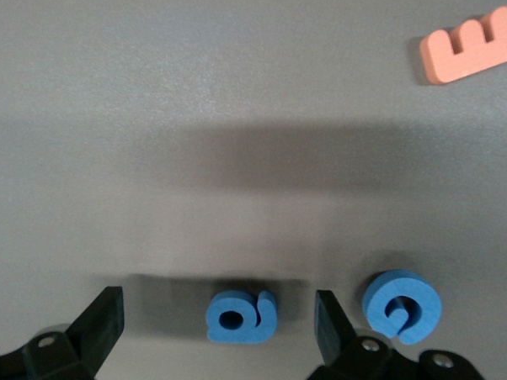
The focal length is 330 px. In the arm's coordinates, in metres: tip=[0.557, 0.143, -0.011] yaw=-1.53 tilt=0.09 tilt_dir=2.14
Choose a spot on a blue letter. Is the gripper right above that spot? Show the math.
Blue letter: at (241, 317)
Where the gripper would land: (219, 305)
Error right in the picture ≈ 0.011 m
Error up in the picture ≈ -0.003 m
Picture right, in the arm's axes = (cos(yaw), sin(yaw)) = (cos(-1.53), sin(-1.53)) = (0.041, -0.999)
Picture up, in the arm's axes = (-sin(yaw), cos(yaw)) = (0.999, 0.041)
Move = error right × picture right + error up × picture up = 0.011 × (0.041, -0.999) + (-0.003) × (0.999, 0.041) = (-0.003, -0.011) m
Target = tip + move = (0.557, 0.143) + (-0.003, -0.011) = (0.554, 0.132) m
Length of the move = √((-0.003)² + (-0.011)²) = 0.011 m
Lined up (within 0.02 m)? 0.011 < 0.02, so yes
